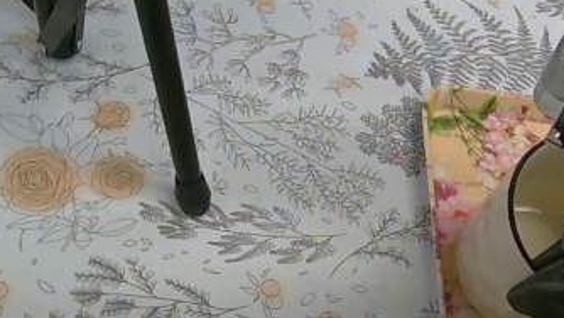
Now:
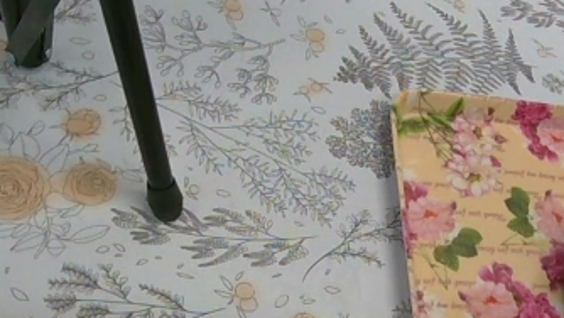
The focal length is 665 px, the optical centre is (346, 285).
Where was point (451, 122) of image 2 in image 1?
[483, 120]
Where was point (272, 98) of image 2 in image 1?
[302, 93]
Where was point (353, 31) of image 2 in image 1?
[385, 26]
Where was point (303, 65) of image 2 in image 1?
[333, 59]
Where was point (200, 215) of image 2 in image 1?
[227, 210]
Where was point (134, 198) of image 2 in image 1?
[162, 192]
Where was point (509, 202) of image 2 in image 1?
hidden
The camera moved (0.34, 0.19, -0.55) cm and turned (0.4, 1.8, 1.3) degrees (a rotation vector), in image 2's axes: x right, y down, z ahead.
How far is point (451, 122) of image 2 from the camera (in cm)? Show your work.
Match in image 1: (483, 120)
Lens distortion: small
With the camera's turn undone = (483, 120) rotated by (-0.4, -1.8, -1.3) degrees = (457, 123)
Shift in x = 457 − 451 = 6 px, too small to triangulate
Estimated depth ≈ 45.1 cm
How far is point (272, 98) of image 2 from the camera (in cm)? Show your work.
Match in image 1: (302, 93)
Lens distortion: small
With the camera's turn undone = (302, 93) rotated by (-0.4, -1.8, -1.3) degrees = (277, 99)
Shift in x = 277 − 272 = 5 px, too small to triangulate
Estimated depth ≈ 42.1 cm
